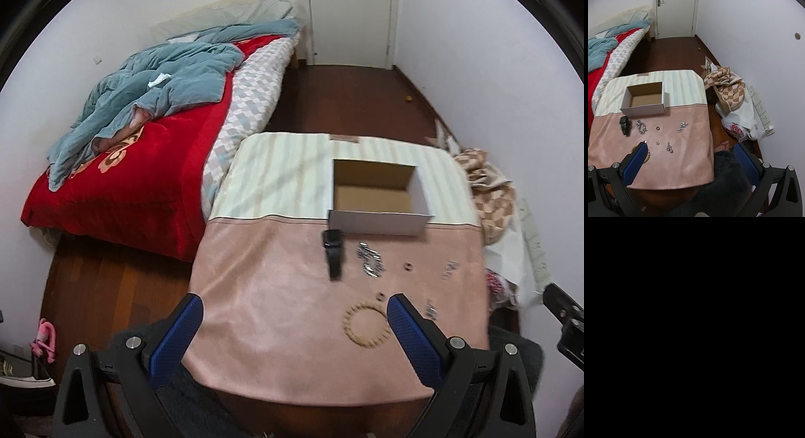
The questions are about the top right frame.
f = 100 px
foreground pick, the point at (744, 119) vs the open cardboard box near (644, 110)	the open cardboard box near (644, 110)
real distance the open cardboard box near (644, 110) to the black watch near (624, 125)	4.0in
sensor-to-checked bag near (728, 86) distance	34.2in
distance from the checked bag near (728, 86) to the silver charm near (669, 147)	28.7in
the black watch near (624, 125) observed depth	12.4in
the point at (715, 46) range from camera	51.8in
